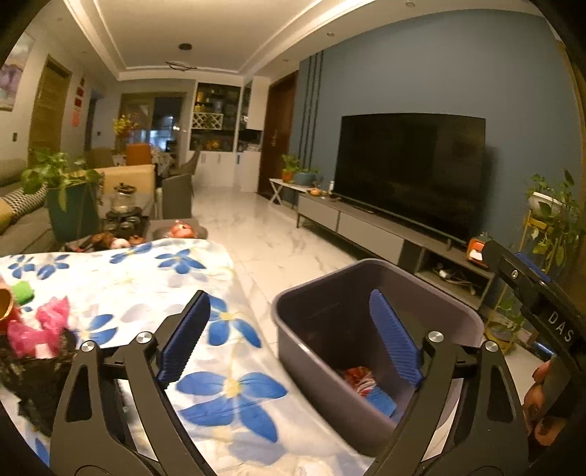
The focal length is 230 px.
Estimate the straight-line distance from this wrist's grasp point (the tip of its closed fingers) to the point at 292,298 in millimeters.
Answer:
135

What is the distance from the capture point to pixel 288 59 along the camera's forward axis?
2740 mm

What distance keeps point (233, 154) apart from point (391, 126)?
3.76m

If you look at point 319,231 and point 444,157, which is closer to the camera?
point 444,157

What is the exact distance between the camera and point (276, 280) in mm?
1390

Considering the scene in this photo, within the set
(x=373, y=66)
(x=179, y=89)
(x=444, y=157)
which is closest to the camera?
(x=444, y=157)

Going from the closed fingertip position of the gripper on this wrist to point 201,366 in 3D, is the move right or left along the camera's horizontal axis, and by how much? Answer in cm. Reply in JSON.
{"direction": "left", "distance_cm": 8.5}

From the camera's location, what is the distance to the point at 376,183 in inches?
68.63

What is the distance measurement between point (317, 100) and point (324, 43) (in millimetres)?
869

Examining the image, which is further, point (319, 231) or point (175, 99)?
point (175, 99)

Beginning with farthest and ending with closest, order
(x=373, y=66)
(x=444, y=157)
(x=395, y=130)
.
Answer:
(x=373, y=66)
(x=395, y=130)
(x=444, y=157)

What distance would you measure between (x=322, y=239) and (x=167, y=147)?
385.7cm

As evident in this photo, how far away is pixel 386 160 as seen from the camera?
5.276 feet

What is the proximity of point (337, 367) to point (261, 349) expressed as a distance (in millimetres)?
229

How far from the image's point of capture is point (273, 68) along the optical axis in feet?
10.40

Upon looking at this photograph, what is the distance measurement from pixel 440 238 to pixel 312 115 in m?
2.25

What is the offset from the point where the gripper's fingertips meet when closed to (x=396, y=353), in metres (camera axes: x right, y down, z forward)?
(0.044, 0.014, -0.055)

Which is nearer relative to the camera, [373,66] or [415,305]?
[415,305]

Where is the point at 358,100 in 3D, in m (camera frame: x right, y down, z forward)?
(0.692, -1.383, 1.945)

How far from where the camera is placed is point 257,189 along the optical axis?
4365 millimetres

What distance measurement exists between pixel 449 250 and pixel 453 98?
1.12 meters

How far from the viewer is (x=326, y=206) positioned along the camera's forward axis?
1.96m

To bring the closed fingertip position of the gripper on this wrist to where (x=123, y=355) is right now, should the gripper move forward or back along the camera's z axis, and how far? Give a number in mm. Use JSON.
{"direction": "back", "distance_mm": 77}

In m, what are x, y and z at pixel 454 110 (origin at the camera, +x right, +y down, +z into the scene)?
(1.183, -0.896, 1.107)

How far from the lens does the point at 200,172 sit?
4353 millimetres

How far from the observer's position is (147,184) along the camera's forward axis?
1640mm

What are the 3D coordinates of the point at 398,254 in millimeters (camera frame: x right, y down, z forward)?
(690, 130, 1316)
